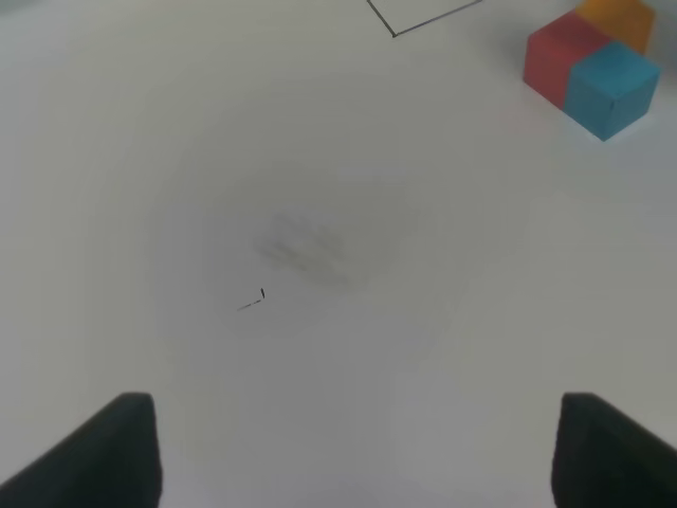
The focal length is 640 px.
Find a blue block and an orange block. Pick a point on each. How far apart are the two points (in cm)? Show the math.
Blue block: at (611, 84), depth ~ 37.2 cm
Orange block: at (624, 20), depth ~ 38.7 cm
Offset in the image plane ~ 4.4 cm
Depth offset = 38.7 - 37.2 = 1.5 cm
Total distance = sqrt(offset in the image plane**2 + depth offset**2) = sqrt(4.4**2 + 1.5**2) = 4.6 cm
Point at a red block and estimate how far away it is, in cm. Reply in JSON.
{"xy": [565, 41], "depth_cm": 39.0}
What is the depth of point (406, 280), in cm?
35.8
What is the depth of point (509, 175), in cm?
38.3
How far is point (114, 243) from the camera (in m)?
0.412
